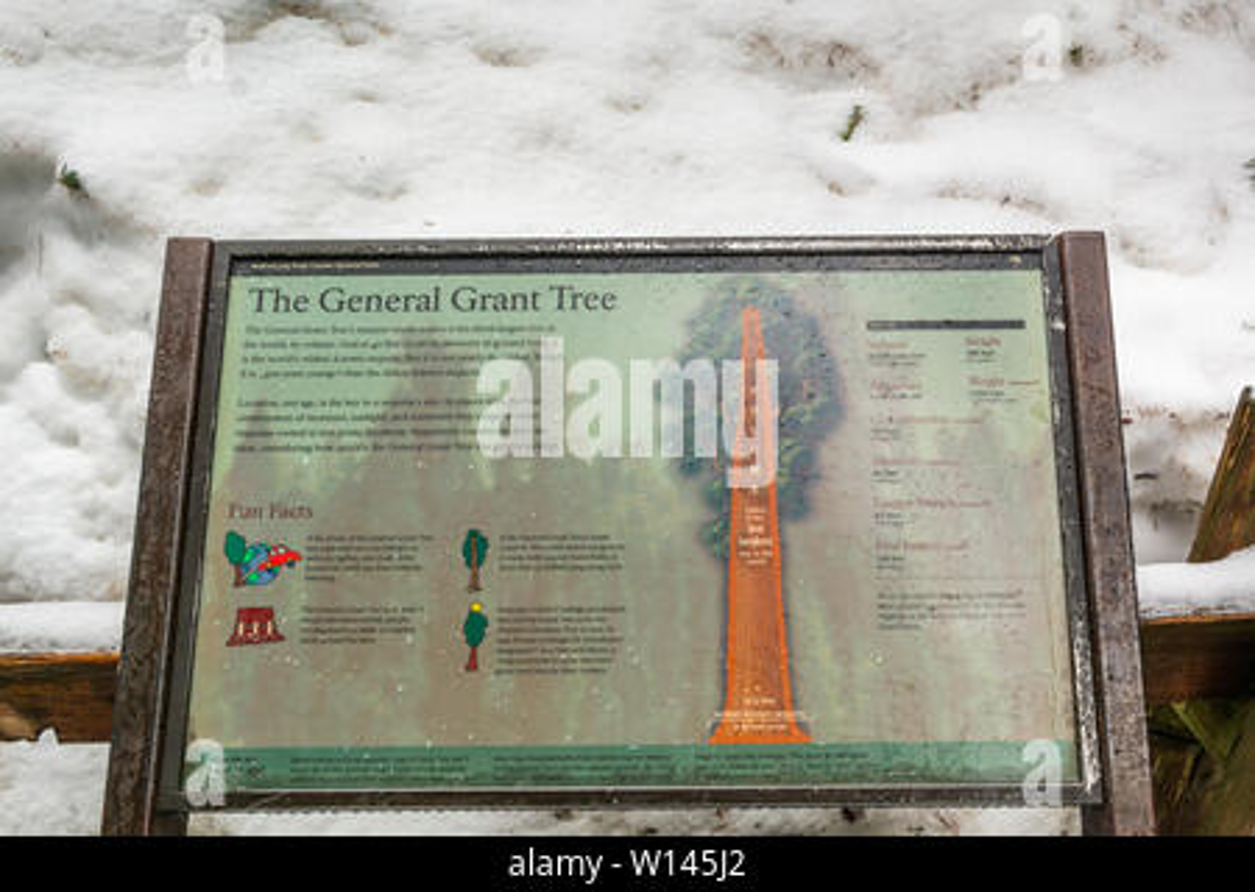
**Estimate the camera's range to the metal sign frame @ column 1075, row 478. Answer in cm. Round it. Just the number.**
106

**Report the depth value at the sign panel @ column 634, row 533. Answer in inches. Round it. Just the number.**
42

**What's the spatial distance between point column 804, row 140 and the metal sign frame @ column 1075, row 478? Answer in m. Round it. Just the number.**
0.68

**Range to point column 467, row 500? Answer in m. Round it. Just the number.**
1.07

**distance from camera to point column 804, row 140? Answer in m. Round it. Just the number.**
1.50

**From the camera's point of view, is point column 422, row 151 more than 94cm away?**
Yes.

